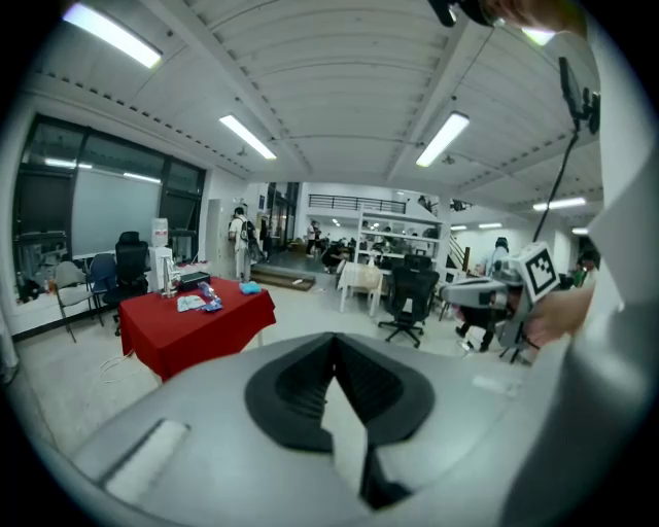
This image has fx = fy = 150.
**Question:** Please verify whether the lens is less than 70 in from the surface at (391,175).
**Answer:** no

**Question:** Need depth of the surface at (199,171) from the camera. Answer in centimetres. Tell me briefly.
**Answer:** Seen from the camera, the surface at (199,171) lies at a depth of 259.7 cm.

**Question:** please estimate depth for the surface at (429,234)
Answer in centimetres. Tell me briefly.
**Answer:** The surface at (429,234) lies at roughly 314.2 cm from the camera.

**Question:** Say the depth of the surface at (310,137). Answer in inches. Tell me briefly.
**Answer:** Relative to the camera, the surface at (310,137) sits at a depth of 84.1 in.

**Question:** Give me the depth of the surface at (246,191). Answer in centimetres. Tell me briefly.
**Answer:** The surface at (246,191) is at a depth of 399.9 cm.

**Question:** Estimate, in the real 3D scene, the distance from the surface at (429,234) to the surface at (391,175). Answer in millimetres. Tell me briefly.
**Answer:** The distance separating the surface at (429,234) and the surface at (391,175) is roughly 1566 mm.

